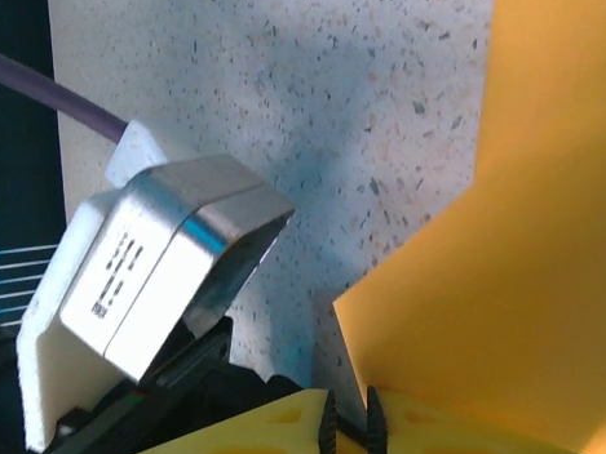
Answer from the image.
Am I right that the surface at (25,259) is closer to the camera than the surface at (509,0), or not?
no
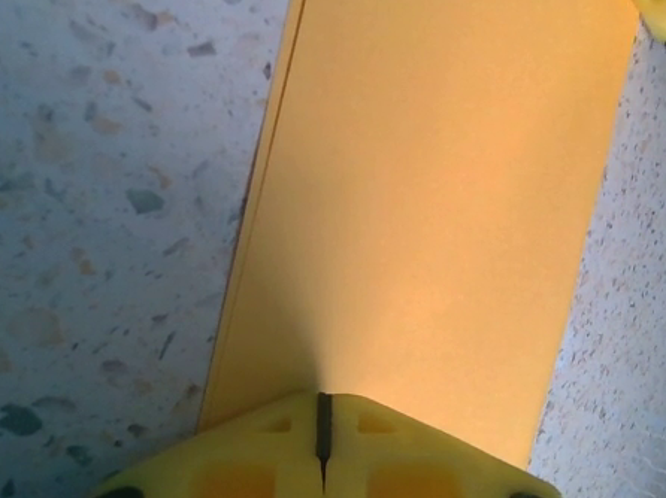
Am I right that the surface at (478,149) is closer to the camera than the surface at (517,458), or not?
yes
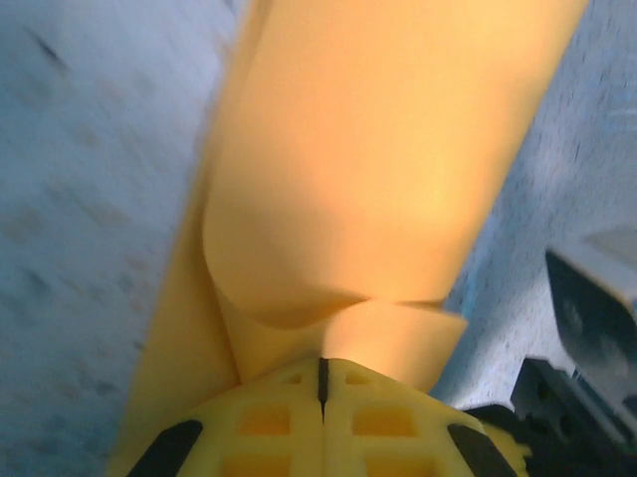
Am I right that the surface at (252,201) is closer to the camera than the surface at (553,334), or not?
yes
